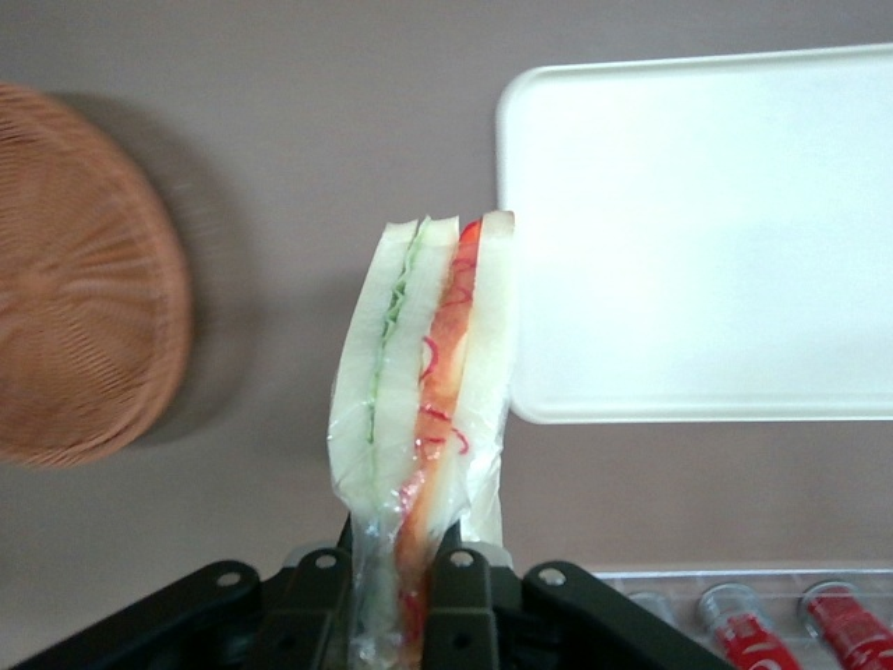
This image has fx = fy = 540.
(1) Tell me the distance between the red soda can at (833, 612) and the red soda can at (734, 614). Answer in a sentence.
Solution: In the real scene, the red soda can at (833, 612) and the red soda can at (734, 614) are separated by 7.6 centimeters, point to point.
